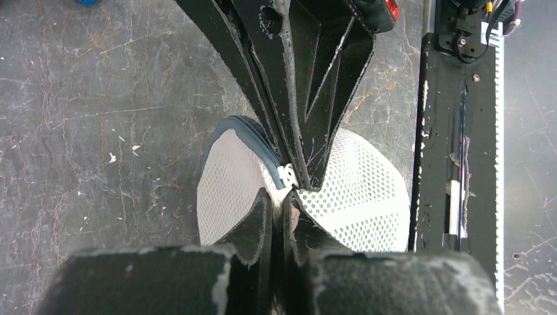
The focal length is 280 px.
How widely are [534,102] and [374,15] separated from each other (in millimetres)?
450

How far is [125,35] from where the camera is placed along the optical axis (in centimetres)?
32.6

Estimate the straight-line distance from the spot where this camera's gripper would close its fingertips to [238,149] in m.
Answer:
0.03

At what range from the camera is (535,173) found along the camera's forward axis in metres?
0.40

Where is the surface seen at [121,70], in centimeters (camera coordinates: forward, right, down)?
(31.7, -18.1, -9.9)

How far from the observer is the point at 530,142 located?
1.326ft

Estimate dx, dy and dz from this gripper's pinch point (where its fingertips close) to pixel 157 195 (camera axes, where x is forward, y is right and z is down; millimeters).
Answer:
(151, -131, 21)

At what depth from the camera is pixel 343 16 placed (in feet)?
0.39

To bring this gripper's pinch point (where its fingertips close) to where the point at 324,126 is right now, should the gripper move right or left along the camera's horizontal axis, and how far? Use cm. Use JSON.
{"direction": "right", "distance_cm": 2.1}

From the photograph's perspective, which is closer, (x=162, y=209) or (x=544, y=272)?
(x=162, y=209)

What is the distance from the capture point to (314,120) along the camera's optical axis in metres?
0.13

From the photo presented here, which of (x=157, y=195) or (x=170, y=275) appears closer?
(x=170, y=275)

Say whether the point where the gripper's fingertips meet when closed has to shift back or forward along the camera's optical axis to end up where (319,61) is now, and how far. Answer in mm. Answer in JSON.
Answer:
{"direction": "back", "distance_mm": 26}

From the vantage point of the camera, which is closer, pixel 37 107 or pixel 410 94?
pixel 37 107

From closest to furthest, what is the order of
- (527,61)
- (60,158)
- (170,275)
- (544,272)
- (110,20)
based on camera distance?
1. (170,275)
2. (60,158)
3. (110,20)
4. (544,272)
5. (527,61)

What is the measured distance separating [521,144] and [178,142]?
465 mm

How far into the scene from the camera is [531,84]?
0.43 metres

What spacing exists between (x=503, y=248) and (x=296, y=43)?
409 millimetres

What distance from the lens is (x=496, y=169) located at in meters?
0.38

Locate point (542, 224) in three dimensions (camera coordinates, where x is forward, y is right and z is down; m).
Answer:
(0.381, 0.351, 0.089)

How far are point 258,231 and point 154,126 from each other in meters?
0.27

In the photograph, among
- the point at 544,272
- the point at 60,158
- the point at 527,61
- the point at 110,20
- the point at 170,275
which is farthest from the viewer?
the point at 527,61

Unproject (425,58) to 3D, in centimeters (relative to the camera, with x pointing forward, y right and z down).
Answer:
(40.2, 20.3, -14.3)

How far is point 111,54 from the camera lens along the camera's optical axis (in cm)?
31.9

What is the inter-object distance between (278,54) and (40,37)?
1.145 feet

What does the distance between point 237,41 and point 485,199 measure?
402 mm

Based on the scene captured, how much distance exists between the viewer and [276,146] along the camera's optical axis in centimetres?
12.8
